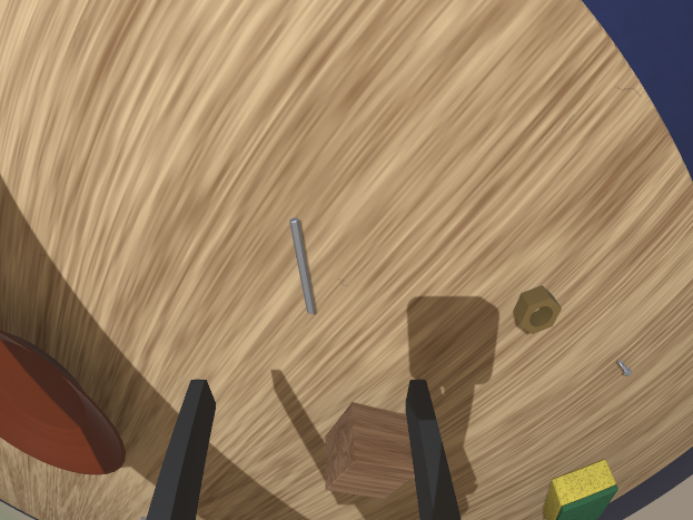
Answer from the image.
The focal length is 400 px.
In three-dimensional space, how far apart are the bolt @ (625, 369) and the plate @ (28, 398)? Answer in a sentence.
The Euclidean distance from the bolt @ (625, 369) to the plate @ (28, 398) measures 0.410 metres.

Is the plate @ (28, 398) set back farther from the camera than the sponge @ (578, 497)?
No.

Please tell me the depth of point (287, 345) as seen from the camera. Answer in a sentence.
Point (287, 345) is at a depth of 0.185 metres.

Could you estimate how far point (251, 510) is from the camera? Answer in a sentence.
Point (251, 510) has a depth from the camera of 0.297 metres.

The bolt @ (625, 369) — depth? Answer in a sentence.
Judging by eye, the bolt @ (625, 369) is 0.207 metres from the camera.

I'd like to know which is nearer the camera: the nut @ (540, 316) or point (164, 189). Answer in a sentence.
From the camera's viewpoint, the closer of the nut @ (540, 316) and point (164, 189) is point (164, 189).

